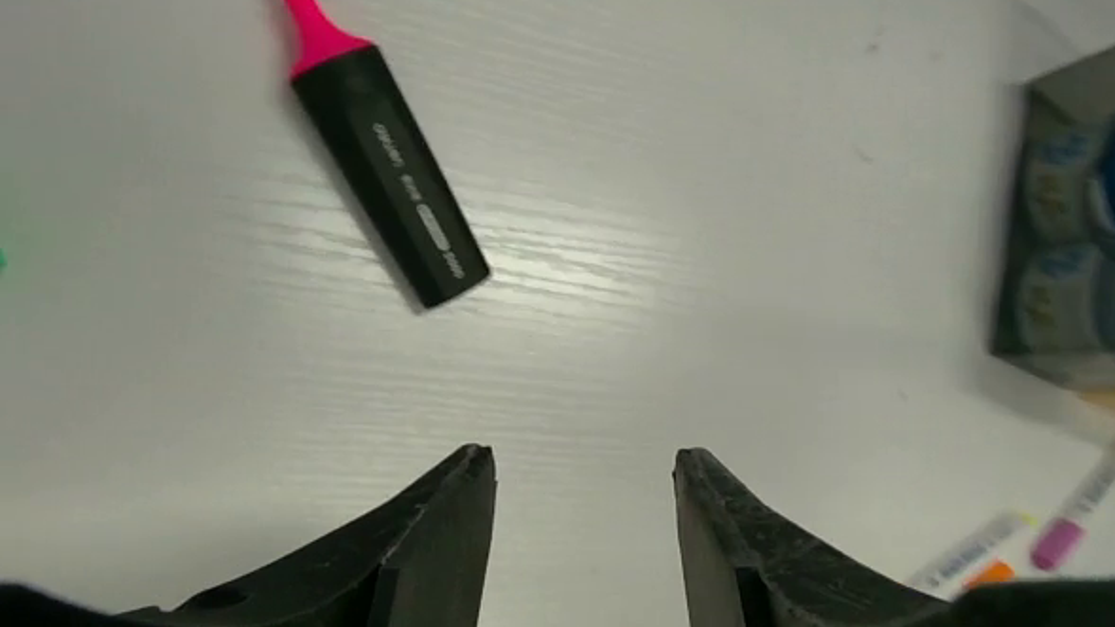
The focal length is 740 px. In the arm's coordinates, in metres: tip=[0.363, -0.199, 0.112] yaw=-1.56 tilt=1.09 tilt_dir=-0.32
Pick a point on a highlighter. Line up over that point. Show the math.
Highlighter: pixel (343, 84)
Spot straight below the gripper: (438, 461)
Offset right in the picture: about -0.035 m
Offset up in the picture: about 0.100 m
Picture right, in the arm's axes = (cos(yaw), sin(yaw)) = (cos(-1.56), sin(-1.56)) = (0.011, -1.000)
Picture up, in the arm's axes = (-sin(yaw), cos(yaw)) = (1.000, 0.011)
Move = offset right * picture right + offset up * picture up = -0.035 * (0.011, -1.000) + 0.100 * (1.000, 0.011) = (0.100, 0.036) m
Target = tip + move = (0.363, -0.199) + (0.100, 0.036) = (0.463, -0.163) m
Distance to move = sqrt(0.100^2 + 0.036^2) = 0.106 m
Lined up to begin with (within 0.02 m)? 0.106 >= 0.02, so no
